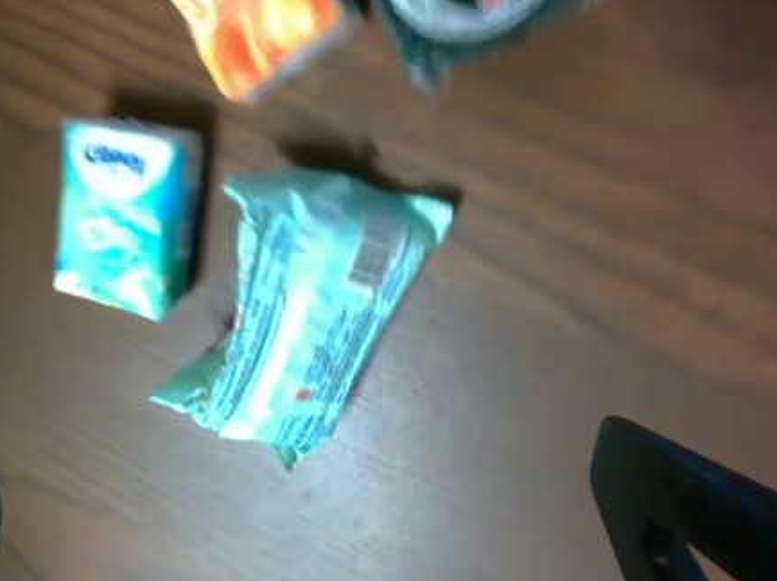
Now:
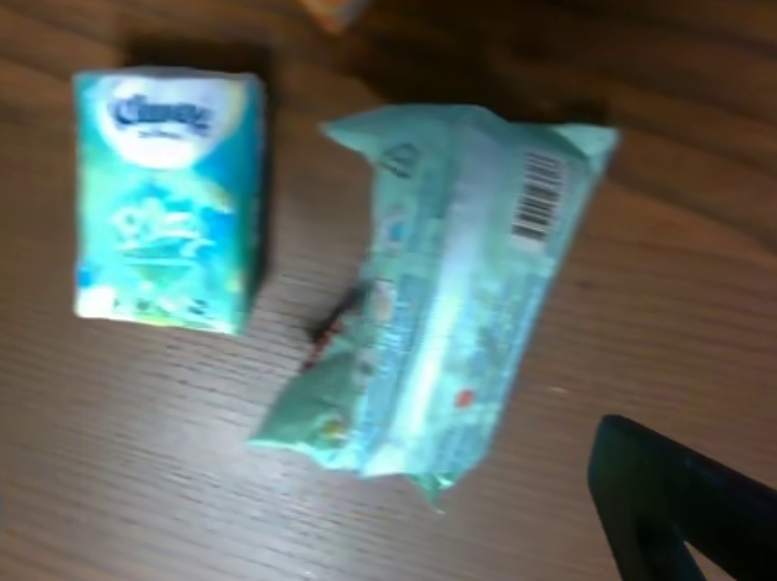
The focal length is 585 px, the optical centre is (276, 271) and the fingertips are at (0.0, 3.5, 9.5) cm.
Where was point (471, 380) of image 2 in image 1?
[308, 382]
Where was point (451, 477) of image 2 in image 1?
[303, 451]
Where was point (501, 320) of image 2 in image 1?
[335, 342]
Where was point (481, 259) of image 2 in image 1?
[317, 296]
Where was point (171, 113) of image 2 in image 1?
[121, 157]
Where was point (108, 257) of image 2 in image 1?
[75, 253]
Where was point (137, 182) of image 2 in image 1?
[96, 203]
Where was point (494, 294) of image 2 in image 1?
[328, 323]
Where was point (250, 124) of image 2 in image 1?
[178, 170]
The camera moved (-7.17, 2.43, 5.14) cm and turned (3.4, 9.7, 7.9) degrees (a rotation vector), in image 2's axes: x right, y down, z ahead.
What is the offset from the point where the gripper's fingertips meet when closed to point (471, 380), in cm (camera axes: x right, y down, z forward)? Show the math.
Same point in image 1: (308, 382)
Lens distortion: small
With the camera's turn undone = (308, 382) rotated by (-3.4, -9.7, -7.9) degrees = (226, 420)
Disparity in x = 226 - 471 = -245 px
Pixels from centre = 226 - 276 = -50 px
Depth = (focal length * move right - pixels from centre * move ahead) / disparity = (585 * (-7.17) - (-50) * 5.14) / (-245) = (-4194.45 - (-257)) / (-245) = -3937.45 / (-245) = 16.1 cm
Right of the camera = (x - centre x) * depth / focal length = (471 - 276) * 16.1 / 585 = 5.4 cm
Down from the camera = (y - centre y) * depth / focal length = (380 - 271) * 16.1 / 585 = 3.0 cm
Offset = (right, down, depth) - fingertips = (5.4, 3.0, 16.1) - (0.0, 3.5, 9.5) = (5.4, -0.5, 6.6) cm
Between the fingers? no
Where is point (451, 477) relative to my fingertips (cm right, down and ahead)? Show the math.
Same point in image 1: (303, 451)
Lens distortion: small
With the camera's turn undone = (303, 451) rotated by (-3.4, -9.7, -7.9) degrees = (231, 492)
Disparity in x = 231 - 451 = -220 px
Pixels from centre = 231 - 276 = -45 px
Depth = (focal length * move right - pixels from centre * move ahead) / disparity = (585 * (-7.17) - (-45) * 5.14) / (-220) = (-4194.45 - (-231.3)) / (-220) = -3963.15 / (-220) = 18.0 cm
Right of the camera = (x - centre x) * depth / focal length = (451 - 276) * 18.0 / 585 = 5.4 cm
Down from the camera = (y - centre y) * depth / focal length = (477 - 271) * 18.0 / 585 = 6.3 cm
Offset = (right, down, depth) - fingertips = (5.4, 6.3, 18.0) - (0.0, 3.5, 9.5) = (5.4, 2.8, 8.5) cm
Between the fingers? no
